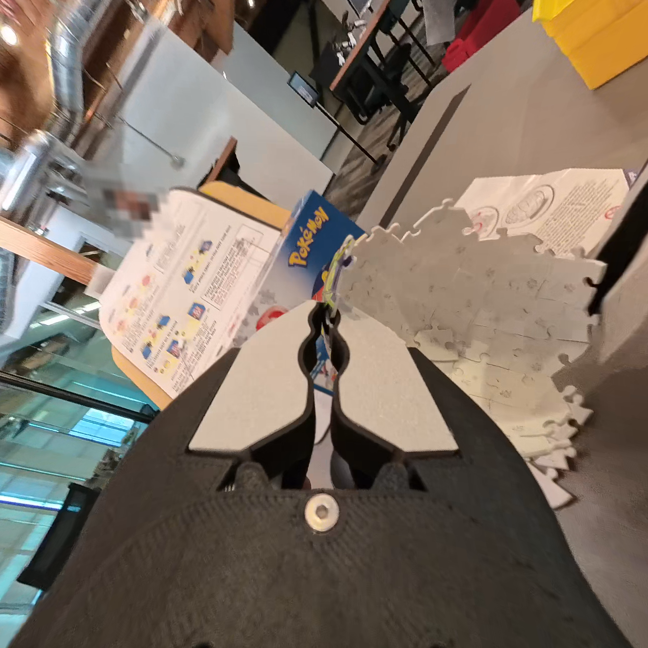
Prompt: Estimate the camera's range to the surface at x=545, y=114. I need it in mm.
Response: That's 331 millimeters.

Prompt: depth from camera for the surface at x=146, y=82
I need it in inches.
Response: Somewhere near 141.7 inches.

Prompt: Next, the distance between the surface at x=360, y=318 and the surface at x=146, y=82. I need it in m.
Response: That's roughly 5.288 meters.

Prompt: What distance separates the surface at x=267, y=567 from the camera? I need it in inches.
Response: 1.7 inches from the camera.

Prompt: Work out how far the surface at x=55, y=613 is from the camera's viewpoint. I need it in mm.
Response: 41 millimeters.

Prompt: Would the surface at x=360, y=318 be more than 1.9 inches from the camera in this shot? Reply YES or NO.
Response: YES

